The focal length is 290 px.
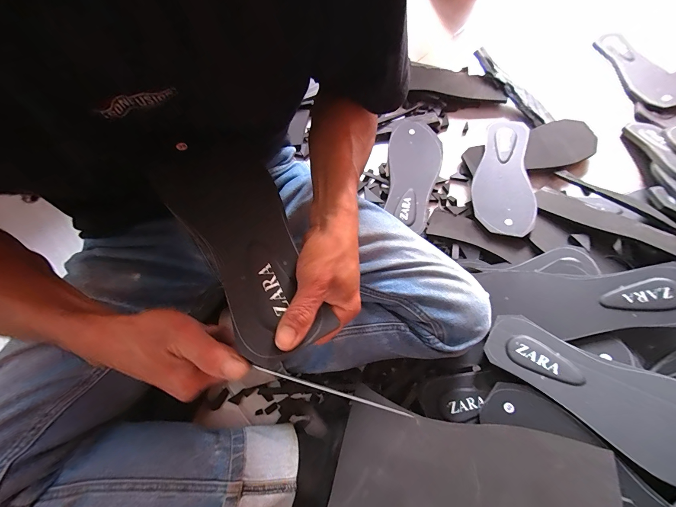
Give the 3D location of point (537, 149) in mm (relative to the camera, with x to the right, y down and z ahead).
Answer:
(381, -198, 554)

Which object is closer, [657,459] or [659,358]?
[657,459]

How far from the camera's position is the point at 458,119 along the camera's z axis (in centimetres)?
61.6

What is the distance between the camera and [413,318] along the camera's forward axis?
0.350 m

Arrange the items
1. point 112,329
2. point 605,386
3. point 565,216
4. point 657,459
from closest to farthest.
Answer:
point 112,329 < point 657,459 < point 605,386 < point 565,216

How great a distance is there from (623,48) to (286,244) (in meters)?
0.914

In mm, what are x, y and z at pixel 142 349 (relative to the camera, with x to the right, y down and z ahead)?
(-150, 74, 223)

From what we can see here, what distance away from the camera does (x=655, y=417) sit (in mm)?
291

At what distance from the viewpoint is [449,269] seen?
0.353m

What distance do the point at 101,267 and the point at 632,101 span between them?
101.5 cm

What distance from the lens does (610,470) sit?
0.271 meters

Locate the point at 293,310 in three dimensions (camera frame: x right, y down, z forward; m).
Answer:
(-0.034, 0.044, 0.224)

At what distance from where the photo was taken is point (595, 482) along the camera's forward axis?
270mm

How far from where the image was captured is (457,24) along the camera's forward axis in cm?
77.1

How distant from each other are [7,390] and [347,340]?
0.352 m

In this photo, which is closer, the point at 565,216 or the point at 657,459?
the point at 657,459

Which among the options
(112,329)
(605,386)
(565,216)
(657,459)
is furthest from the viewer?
(565,216)

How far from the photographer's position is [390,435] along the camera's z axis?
0.333 metres

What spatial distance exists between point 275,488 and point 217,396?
0.553ft

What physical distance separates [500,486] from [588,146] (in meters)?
0.582

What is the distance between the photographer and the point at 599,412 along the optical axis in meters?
0.308

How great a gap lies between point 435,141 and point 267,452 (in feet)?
1.910

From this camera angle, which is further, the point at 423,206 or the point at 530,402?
the point at 423,206
